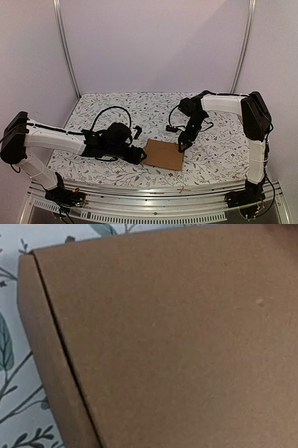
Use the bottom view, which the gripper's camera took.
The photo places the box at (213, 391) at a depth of 0.134 metres.
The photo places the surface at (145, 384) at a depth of 0.124 metres.
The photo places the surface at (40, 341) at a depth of 0.133 metres.
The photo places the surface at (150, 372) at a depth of 0.126 metres.
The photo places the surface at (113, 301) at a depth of 0.131 metres.
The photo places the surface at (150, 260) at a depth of 0.144 metres.
